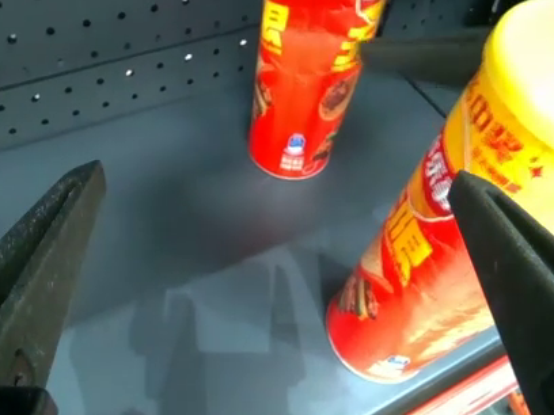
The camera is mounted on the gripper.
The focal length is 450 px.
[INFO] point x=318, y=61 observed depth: 10.5 inches
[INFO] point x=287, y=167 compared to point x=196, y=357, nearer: point x=196, y=357
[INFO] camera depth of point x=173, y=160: 13.7 inches
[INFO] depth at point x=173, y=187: 13.1 inches
